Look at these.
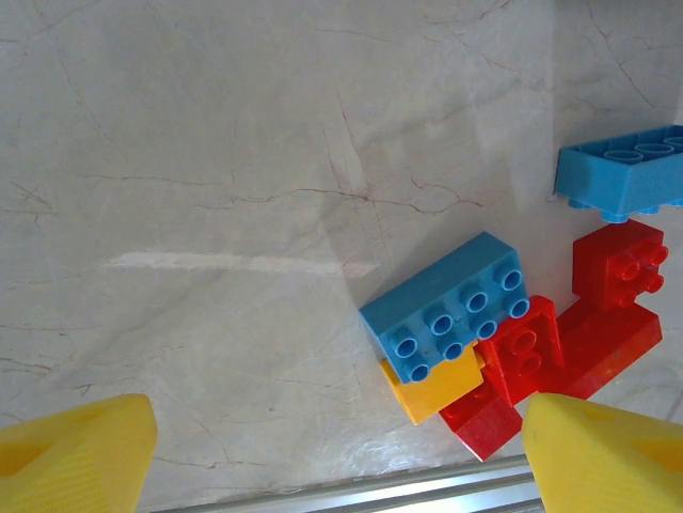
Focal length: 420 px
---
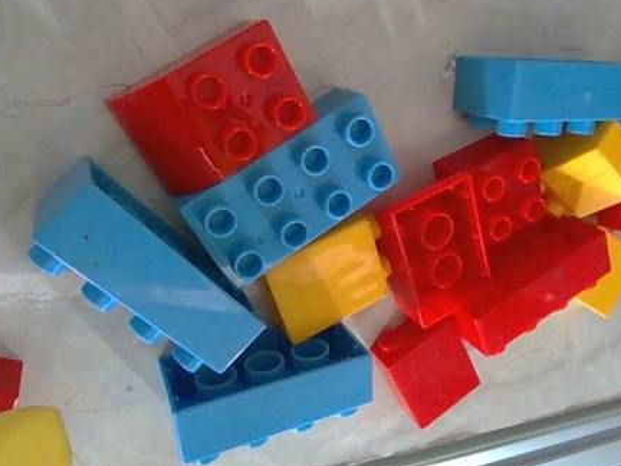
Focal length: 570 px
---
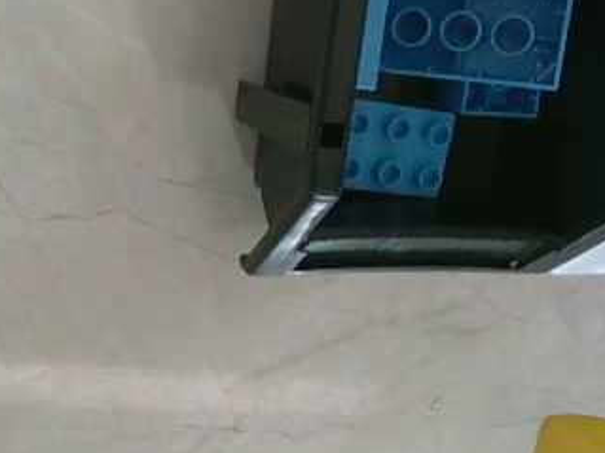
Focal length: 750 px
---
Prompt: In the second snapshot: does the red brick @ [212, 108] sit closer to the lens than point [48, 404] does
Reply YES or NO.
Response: YES.

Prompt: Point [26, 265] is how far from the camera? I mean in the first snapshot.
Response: Looks like 12.4 centimetres.

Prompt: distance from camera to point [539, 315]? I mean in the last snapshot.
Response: About 34.1 centimetres.

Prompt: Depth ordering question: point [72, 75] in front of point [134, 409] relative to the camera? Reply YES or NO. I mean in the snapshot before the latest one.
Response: YES.

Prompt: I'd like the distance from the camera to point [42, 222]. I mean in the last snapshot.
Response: It's about 25.1 centimetres away.

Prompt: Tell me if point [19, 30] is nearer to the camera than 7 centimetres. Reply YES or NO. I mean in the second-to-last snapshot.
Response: NO.

